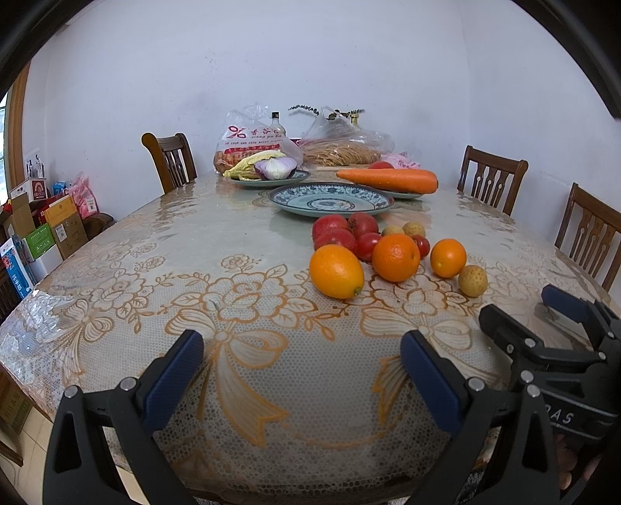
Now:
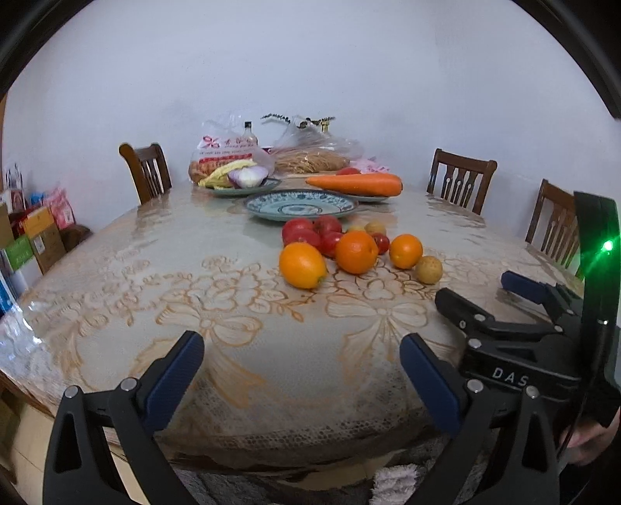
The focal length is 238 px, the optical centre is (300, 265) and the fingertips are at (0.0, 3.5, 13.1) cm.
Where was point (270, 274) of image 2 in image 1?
[297, 278]
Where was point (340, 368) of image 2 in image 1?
[374, 401]
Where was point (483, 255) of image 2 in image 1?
[520, 264]
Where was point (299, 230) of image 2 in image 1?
[332, 230]
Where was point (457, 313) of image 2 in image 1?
[503, 334]
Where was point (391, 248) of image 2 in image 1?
[433, 253]
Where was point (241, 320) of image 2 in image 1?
[263, 334]
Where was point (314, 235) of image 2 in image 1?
[349, 236]
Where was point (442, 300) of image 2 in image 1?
[487, 318]
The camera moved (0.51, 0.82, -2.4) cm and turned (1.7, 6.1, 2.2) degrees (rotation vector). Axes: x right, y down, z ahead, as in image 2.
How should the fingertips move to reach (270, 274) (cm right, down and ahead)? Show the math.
Same point in image 1: (297, 278)
Lens distortion: small
With the camera's turn undone = (297, 278) rotated by (-1.7, -6.1, -2.2) degrees = (272, 286)
Disparity in y = 286 - 274 = 12 px
Pixels from centre = 286 - 265 = 21 px
Depth = (focal length * move down - pixels from centre * move ahead) / disparity = (238 * 0.82 - 21 * (-2.4)) / 12 = (195.16 - (-50.4)) / 12 = 245.56 / 12 = 20.5 cm
Right of the camera = (x - centre x) * depth / focal length = (270 - 300) * 20.5 / 238 = -2.6 cm
Down from the camera = (y - centre y) * depth / focal length = (274 - 265) * 20.5 / 238 = 0.8 cm
Offset = (right, down, depth) - fingertips = (-2.6, 0.8, 20.5) - (0.0, 3.5, 13.1) = (-2.6, -2.7, 7.4) cm
If I closed now, would that point be between the fingertips? no
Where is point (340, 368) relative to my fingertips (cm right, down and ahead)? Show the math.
Same point in image 1: (374, 401)
Lens distortion: too large to triangulate
Depth ~ 11.3 cm
Right of the camera ~ 2.0 cm
Down from the camera ~ 5.3 cm
Offset = (right, down, depth) - fingertips = (2.0, 5.3, 11.3) - (0.0, 3.5, 13.1) = (2.0, 1.8, -1.8) cm
If I closed now, would that point be between the fingertips? maybe
